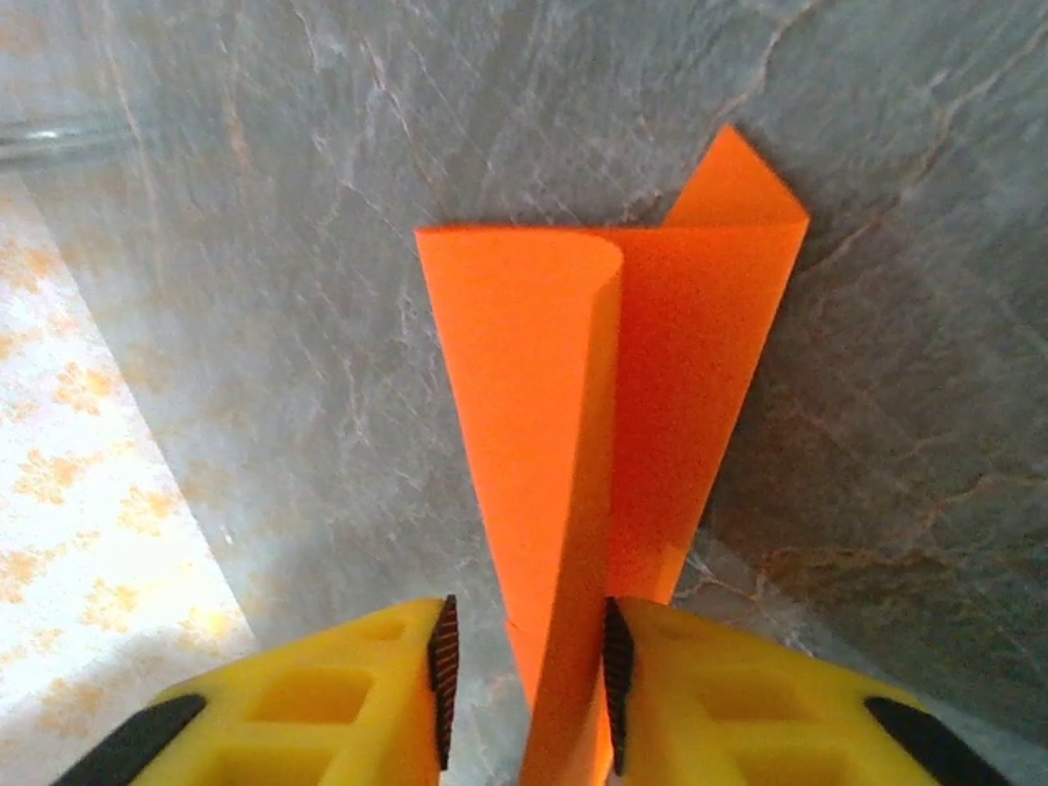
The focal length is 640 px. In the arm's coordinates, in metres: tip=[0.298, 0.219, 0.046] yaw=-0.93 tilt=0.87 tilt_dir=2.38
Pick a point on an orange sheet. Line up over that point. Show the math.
Orange sheet: pixel (601, 347)
Going straight down, the gripper lands at: (631, 554)
Offset right in the image ≈ -0.007 m
Offset up in the image ≈ 0.037 m
Image right, in the arm's axes = (cos(yaw), sin(yaw)) = (cos(-0.93), sin(-0.93)) = (0.598, -0.802)
Image up, in the arm's axes = (-sin(yaw), cos(yaw)) = (0.802, 0.598)
Move = offset right · image right + offset up · image up = -0.007 · (0.598, -0.802) + 0.037 · (0.802, 0.598) = (0.025, 0.028) m
New position = tip + move = (0.298, 0.219) + (0.025, 0.028) = (0.323, 0.247) m
Length of the move = √(0.025² + 0.028²) = 0.038 m
Lined up before moving (within 0.02 m)? 0.038 ≥ 0.02, so no
